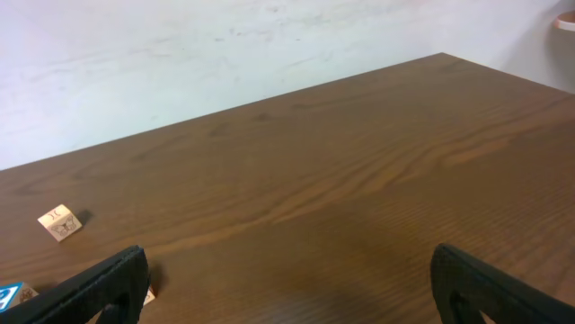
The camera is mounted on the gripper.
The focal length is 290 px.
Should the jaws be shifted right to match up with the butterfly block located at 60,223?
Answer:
No
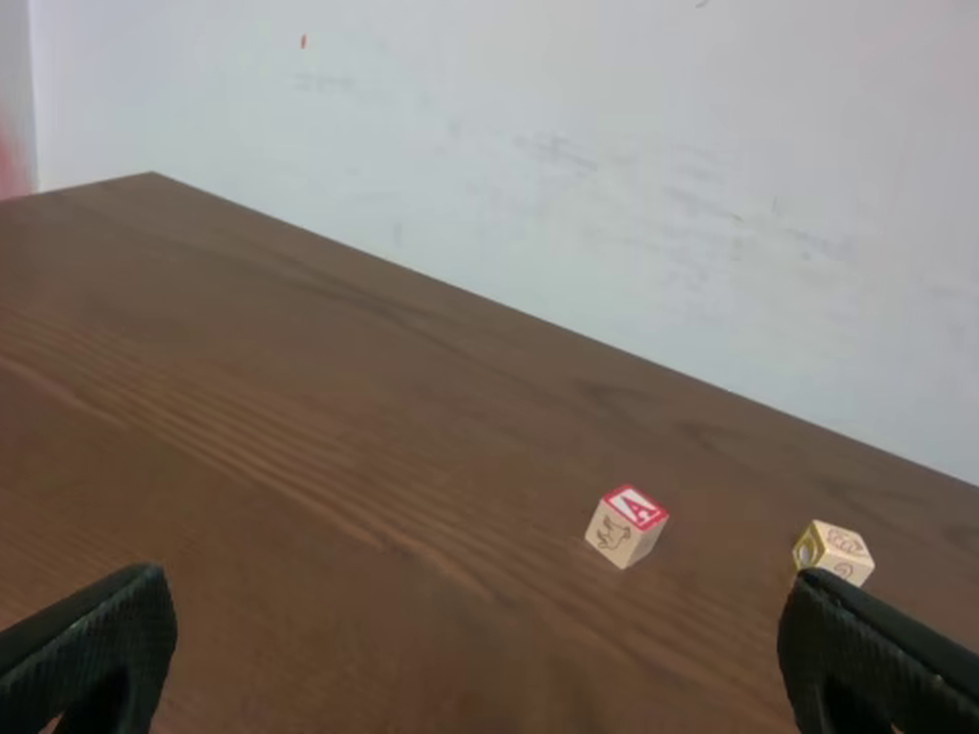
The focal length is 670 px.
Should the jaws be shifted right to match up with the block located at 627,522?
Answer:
Yes
